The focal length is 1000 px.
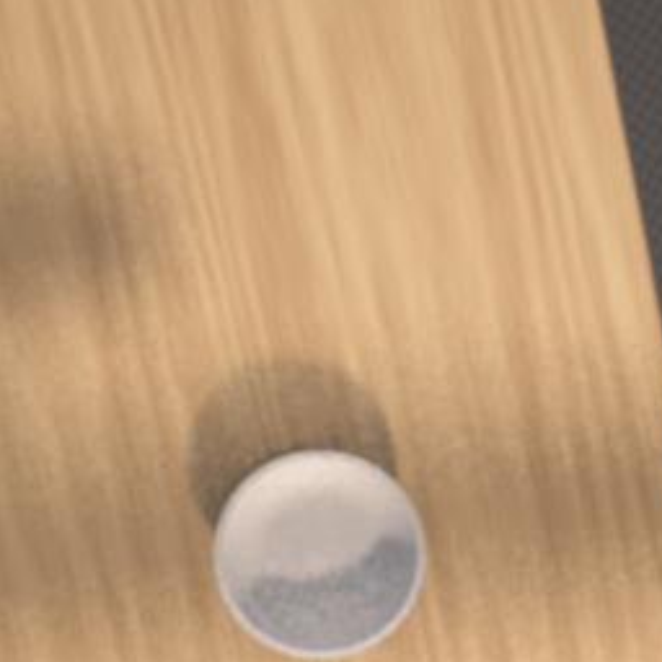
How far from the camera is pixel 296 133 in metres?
0.419

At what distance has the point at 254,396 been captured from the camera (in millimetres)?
418

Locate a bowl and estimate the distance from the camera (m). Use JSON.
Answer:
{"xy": [319, 554], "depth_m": 0.412}

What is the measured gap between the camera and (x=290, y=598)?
1.352 ft

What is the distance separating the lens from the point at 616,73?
4.246ft

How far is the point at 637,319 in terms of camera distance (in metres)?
0.415

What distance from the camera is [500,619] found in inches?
16.31

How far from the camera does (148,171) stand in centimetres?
42.0
